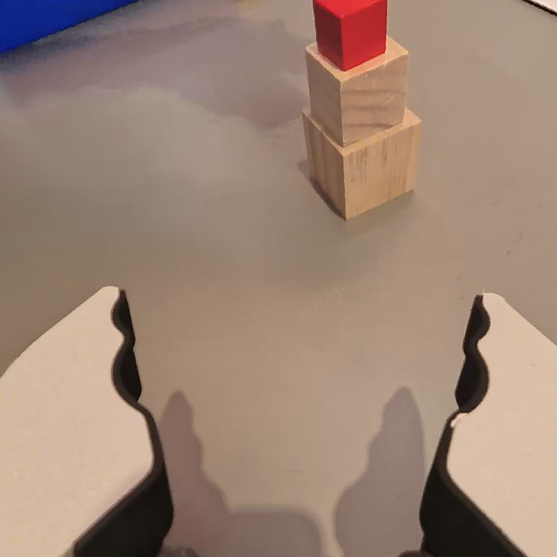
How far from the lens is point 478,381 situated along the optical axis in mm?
90

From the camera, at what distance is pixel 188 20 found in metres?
0.48

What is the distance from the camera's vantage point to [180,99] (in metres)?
0.40

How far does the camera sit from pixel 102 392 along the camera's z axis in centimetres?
8.5

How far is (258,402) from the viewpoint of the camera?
0.23 metres

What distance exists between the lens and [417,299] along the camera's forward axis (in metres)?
0.25

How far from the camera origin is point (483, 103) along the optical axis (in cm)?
33.8
